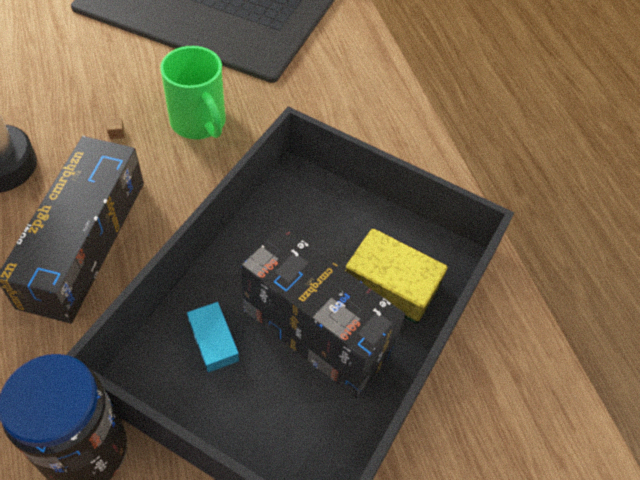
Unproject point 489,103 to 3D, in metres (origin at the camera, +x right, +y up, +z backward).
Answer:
(0.549, 0.442, -2.236)

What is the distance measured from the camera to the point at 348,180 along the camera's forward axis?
2.886 feet

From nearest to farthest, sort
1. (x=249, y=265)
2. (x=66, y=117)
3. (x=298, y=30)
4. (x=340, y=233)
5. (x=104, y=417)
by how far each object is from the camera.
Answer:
(x=104, y=417) < (x=249, y=265) < (x=340, y=233) < (x=66, y=117) < (x=298, y=30)

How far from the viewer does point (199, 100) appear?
33.64 inches

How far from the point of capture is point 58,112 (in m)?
0.92

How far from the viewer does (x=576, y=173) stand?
2.09 metres

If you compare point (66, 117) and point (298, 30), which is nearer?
point (66, 117)

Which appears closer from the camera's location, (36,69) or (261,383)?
(261,383)

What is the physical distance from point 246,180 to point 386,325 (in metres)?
0.27

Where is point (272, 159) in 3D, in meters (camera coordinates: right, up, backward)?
(-0.059, 0.101, -0.863)

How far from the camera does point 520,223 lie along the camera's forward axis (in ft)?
6.45

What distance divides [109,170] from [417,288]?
37.1 centimetres

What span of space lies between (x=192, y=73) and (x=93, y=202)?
0.808 ft

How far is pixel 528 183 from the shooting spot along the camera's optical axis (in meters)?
2.05

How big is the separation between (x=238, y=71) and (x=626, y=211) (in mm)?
1451

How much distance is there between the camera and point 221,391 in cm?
71.3

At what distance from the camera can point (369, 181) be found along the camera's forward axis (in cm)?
85.9
